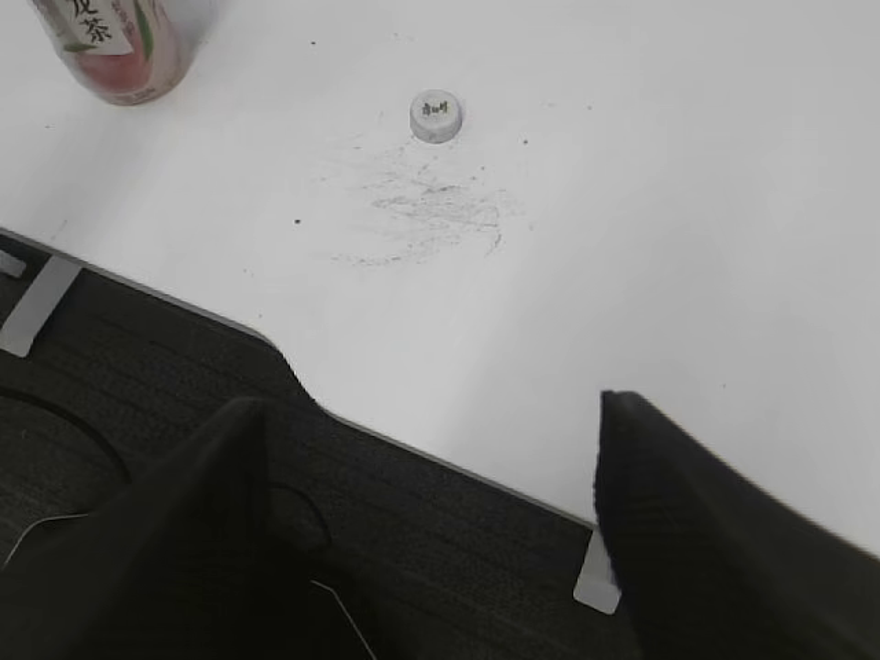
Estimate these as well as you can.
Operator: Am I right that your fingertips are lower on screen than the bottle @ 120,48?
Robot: Yes.
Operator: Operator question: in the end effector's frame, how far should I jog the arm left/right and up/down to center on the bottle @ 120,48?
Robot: Left: 16.6 centimetres and up: 4.6 centimetres.
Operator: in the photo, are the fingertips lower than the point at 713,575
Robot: No.
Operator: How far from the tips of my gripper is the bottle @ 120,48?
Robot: 34.5 centimetres.
